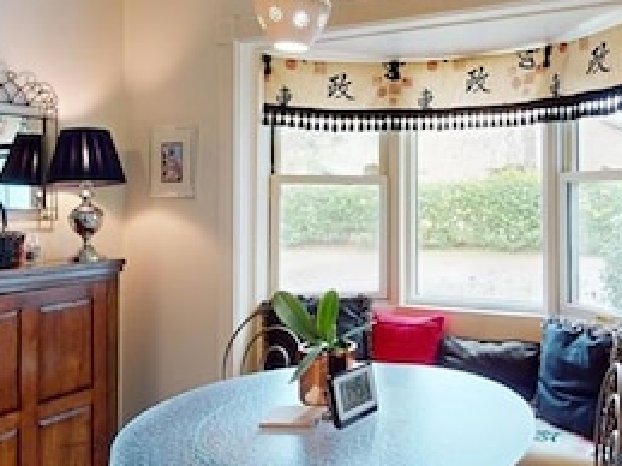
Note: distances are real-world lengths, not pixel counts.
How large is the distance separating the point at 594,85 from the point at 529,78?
0.37 m

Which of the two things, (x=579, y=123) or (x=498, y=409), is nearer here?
(x=498, y=409)

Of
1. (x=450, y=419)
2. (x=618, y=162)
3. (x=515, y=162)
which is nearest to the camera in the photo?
(x=450, y=419)

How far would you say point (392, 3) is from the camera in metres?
2.37

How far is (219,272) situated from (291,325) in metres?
1.20

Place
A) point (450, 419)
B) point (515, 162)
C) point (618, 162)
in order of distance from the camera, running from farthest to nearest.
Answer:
point (515, 162), point (618, 162), point (450, 419)

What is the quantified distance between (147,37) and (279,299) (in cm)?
187

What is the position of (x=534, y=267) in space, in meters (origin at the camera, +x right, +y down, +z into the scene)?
(1.03, 0.16, 2.77)

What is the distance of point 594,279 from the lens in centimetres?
251

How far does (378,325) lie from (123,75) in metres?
1.69

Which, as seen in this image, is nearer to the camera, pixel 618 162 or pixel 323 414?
pixel 323 414

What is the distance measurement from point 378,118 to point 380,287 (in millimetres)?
842

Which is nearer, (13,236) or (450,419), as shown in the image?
(450,419)

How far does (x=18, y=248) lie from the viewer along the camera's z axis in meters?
2.66

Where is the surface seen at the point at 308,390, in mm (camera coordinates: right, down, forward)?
(14, 420, 1785)

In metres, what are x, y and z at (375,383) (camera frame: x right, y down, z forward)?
(0.21, 0.44, 1.91)

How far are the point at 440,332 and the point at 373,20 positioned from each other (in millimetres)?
1417

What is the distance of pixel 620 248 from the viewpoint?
236 centimetres

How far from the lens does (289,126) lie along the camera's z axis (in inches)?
125

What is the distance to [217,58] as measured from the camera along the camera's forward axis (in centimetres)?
292

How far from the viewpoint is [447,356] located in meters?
2.76

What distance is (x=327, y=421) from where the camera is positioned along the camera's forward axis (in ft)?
5.52

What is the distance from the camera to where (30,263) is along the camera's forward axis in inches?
111
